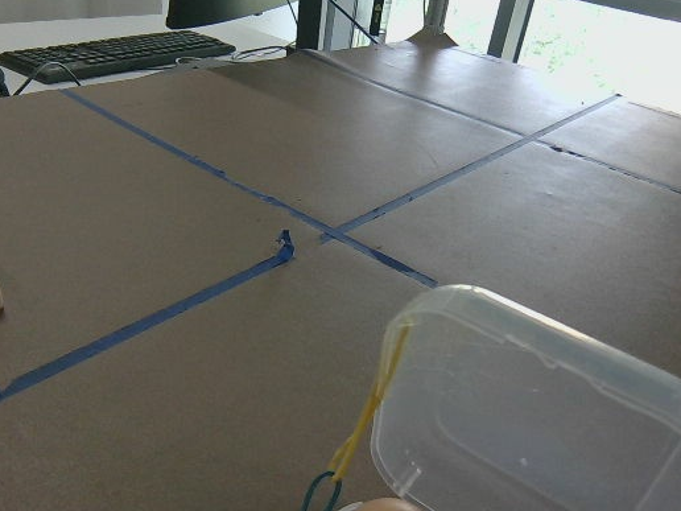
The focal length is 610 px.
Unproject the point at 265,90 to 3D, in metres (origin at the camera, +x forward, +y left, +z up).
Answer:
(0.808, 0.097, 0.215)

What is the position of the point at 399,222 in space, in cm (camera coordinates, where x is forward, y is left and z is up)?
(53.4, -5.1, 2.9)

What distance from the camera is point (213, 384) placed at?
1.097 feet

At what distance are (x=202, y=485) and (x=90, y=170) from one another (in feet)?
1.15

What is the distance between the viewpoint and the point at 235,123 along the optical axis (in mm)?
687

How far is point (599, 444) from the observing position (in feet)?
0.62

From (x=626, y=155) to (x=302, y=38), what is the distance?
22.57 inches

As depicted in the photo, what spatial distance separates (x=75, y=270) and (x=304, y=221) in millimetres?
183

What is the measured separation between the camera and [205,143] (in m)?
0.63

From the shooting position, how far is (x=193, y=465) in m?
0.29

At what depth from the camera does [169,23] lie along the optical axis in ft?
2.77

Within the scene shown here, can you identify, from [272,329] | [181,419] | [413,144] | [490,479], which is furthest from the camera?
[413,144]

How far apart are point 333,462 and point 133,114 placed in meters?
0.50

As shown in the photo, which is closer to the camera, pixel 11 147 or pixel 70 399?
pixel 70 399

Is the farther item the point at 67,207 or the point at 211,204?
the point at 211,204

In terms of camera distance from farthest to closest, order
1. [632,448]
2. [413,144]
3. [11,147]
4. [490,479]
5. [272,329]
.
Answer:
[413,144] → [11,147] → [272,329] → [490,479] → [632,448]

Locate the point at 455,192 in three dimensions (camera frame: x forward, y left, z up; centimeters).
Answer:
(60.8, -11.4, 6.3)

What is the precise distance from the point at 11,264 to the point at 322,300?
0.669 feet

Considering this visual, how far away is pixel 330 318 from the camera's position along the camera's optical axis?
40.0 centimetres

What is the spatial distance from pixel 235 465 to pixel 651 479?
183 millimetres

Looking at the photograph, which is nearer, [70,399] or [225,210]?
[70,399]

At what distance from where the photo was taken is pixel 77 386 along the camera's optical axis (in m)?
0.32

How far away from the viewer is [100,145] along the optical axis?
58.7cm
